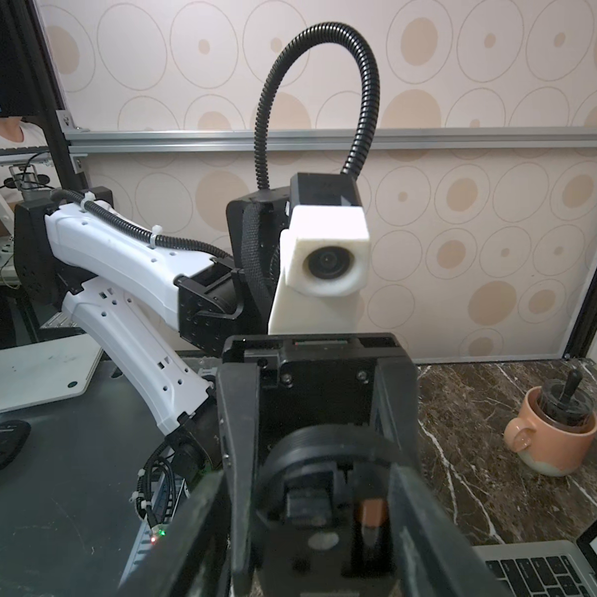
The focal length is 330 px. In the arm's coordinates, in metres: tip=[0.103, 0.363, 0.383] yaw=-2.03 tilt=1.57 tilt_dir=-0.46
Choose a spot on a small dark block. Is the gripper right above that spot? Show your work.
Small dark block: pixel (305, 504)
Where the gripper would land: (309, 509)
Offset right in the image ~ -0.001 m
Offset up in the image ~ 0.002 m
Image right, in the arm's axes = (cos(yaw), sin(yaw)) = (cos(-2.03), sin(-2.03)) = (-0.443, -0.896)
Image up, in the arm's axes = (-sin(yaw), cos(yaw)) = (0.896, -0.443)
Move = offset right * image right + offset up * image up = -0.001 * (-0.443, -0.896) + 0.002 * (0.896, -0.443) = (0.002, 0.000) m
Goal = tip + move = (0.103, 0.363) + (0.002, 0.000) = (0.105, 0.363) m
Length of the move = sqrt(0.002**2 + 0.000**2) = 0.002 m
Lined up (within 0.02 m)? 0.002 < 0.02, so yes
